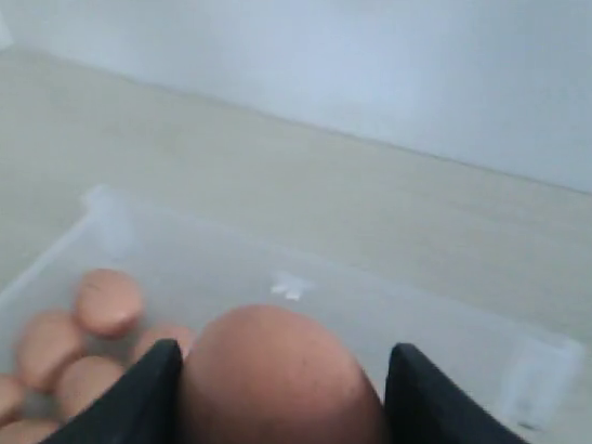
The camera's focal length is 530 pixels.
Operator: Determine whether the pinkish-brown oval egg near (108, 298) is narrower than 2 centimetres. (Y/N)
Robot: N
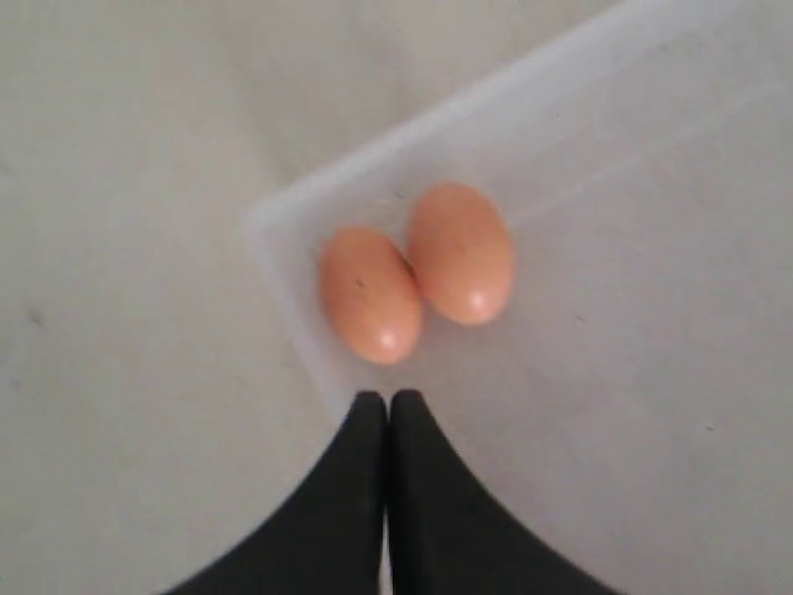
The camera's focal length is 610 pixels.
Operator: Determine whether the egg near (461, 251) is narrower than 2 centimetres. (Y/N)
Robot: N
